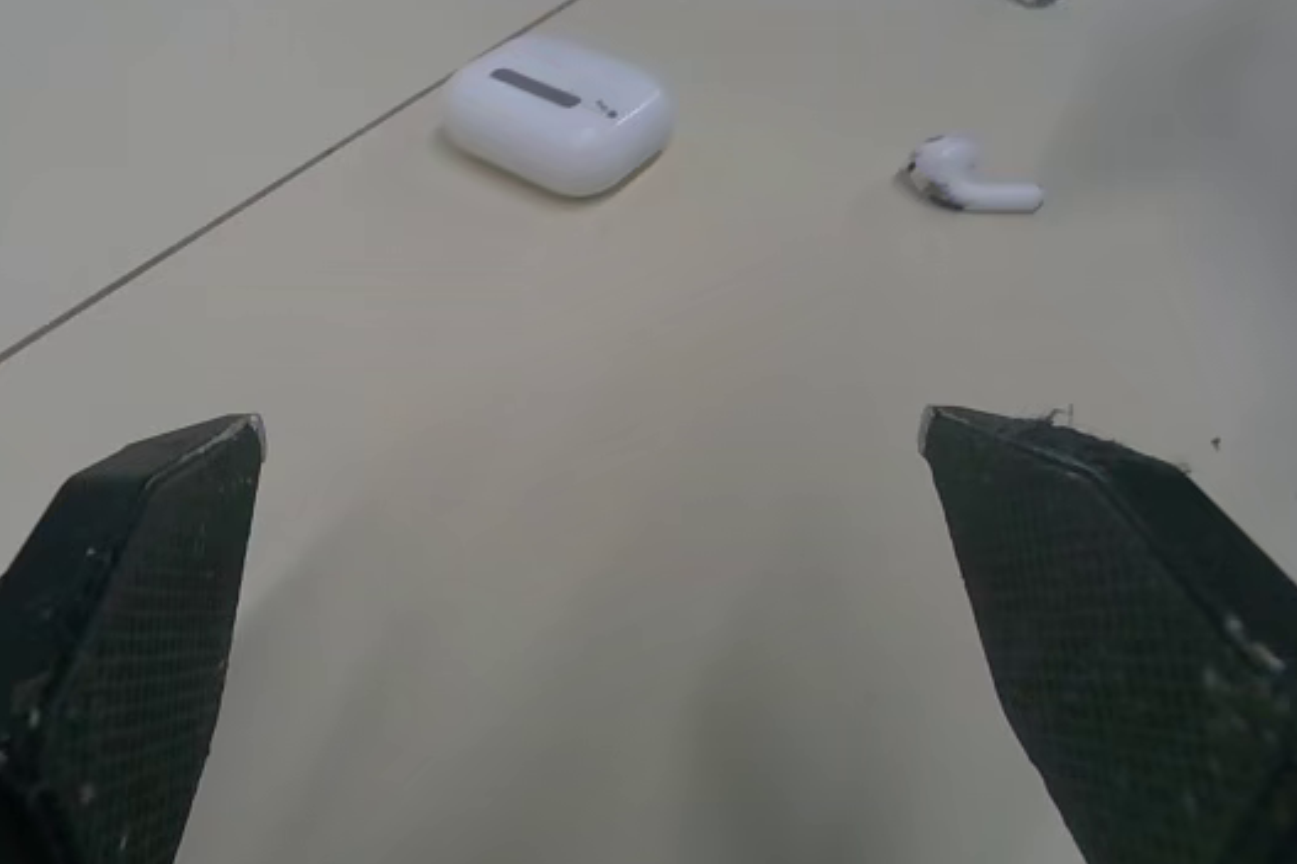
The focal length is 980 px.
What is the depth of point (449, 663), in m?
0.138
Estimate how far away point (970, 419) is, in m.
0.094
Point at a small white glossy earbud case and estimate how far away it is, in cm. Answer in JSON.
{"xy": [547, 107], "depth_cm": 22.3}
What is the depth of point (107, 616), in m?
0.064
